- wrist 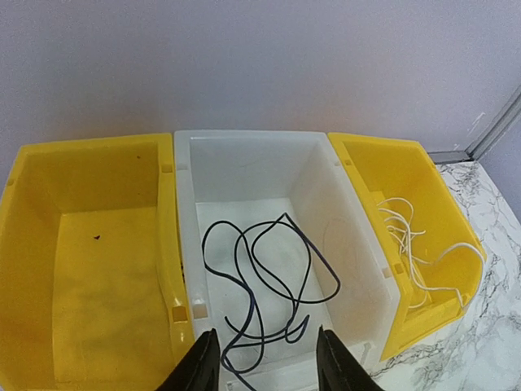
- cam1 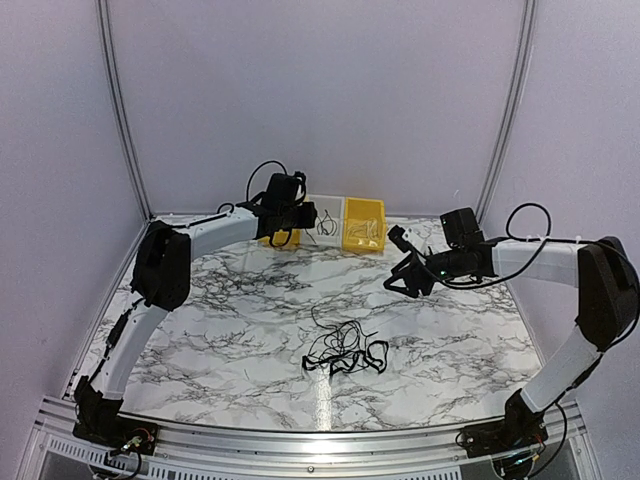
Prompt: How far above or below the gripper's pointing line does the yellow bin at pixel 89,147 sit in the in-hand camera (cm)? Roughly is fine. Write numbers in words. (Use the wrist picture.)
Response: up by five centimetres

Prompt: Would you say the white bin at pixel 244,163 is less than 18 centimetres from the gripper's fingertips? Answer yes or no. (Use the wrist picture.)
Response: yes

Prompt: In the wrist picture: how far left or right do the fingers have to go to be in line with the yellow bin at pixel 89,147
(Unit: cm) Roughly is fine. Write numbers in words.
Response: left by twelve centimetres

